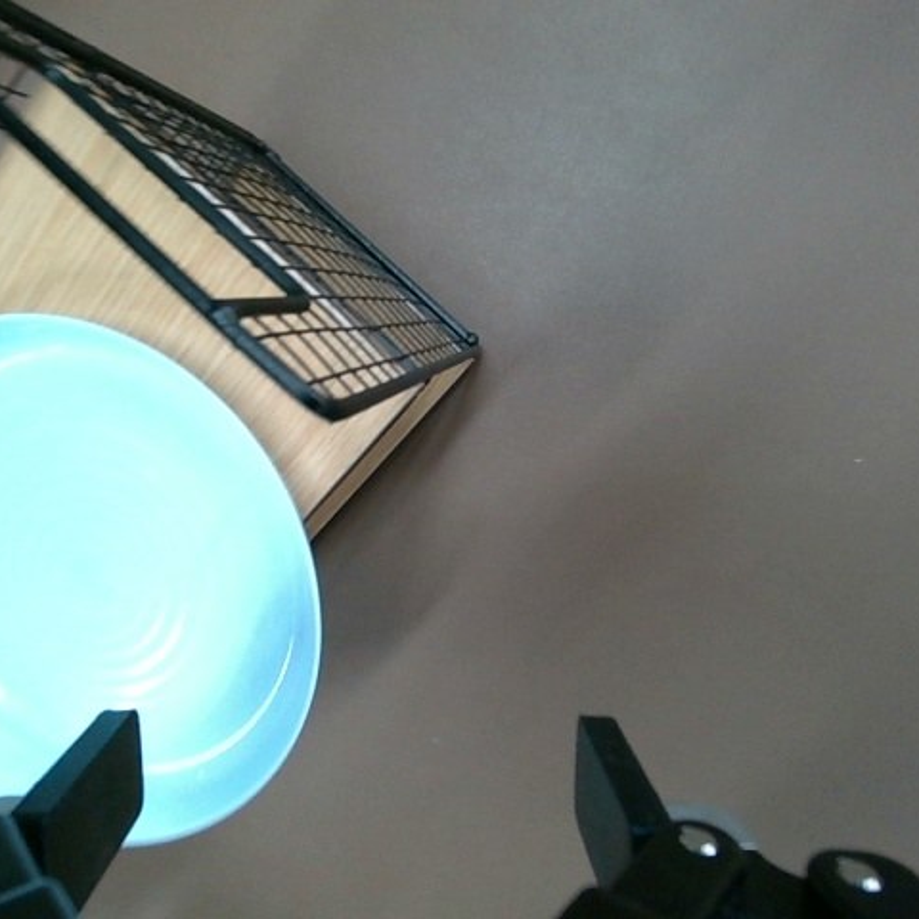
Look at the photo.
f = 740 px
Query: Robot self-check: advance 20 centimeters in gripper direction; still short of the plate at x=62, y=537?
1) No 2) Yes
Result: 1)
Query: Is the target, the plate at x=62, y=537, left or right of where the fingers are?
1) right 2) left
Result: 2)
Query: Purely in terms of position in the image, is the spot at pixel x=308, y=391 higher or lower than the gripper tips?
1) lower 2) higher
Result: 2)
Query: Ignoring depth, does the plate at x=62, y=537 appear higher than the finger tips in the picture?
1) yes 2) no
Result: 1)
